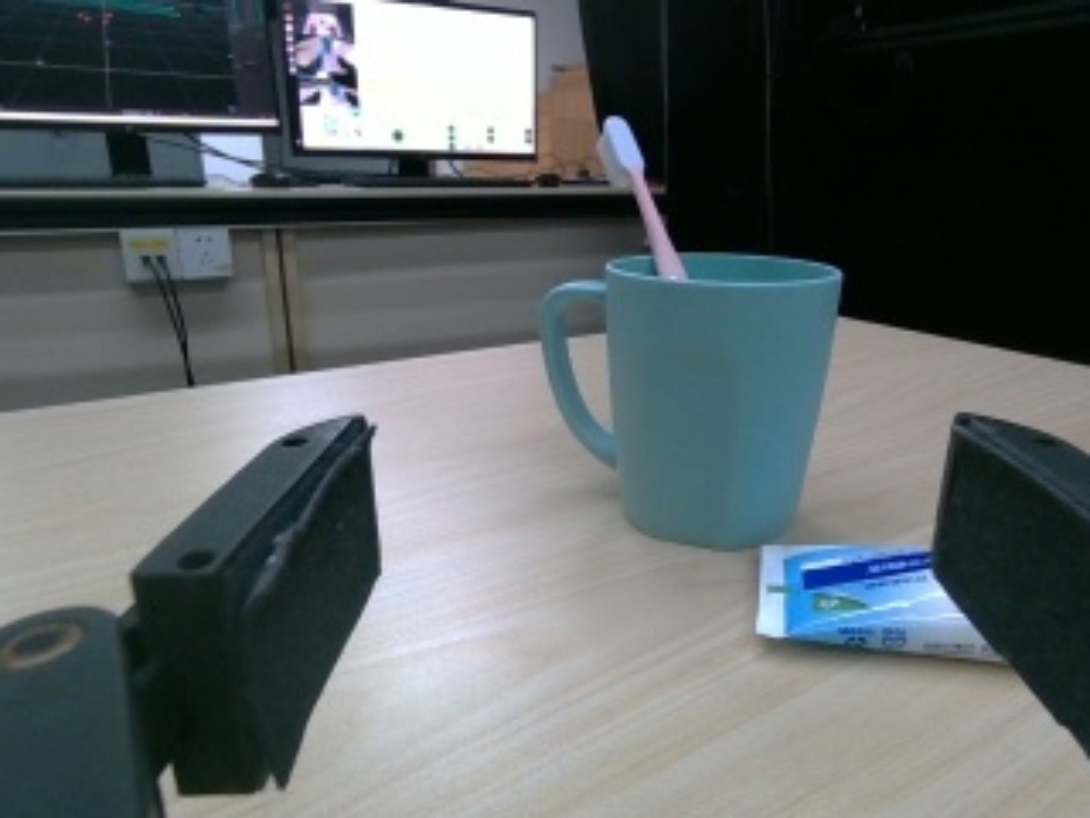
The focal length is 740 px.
Question: In the real world, how wide is the teal cup? In centimetres, please.
Answer: ~10.9cm.

Question: Camera-wise, the teal cup or the toothbrush, which is closer?
Answer: The teal cup.

Question: Quick check: how far is the toothbrush located at (621, 151) from the teal cup located at (720, 335)? In centimetres, please.
Answer: ~12.0cm.

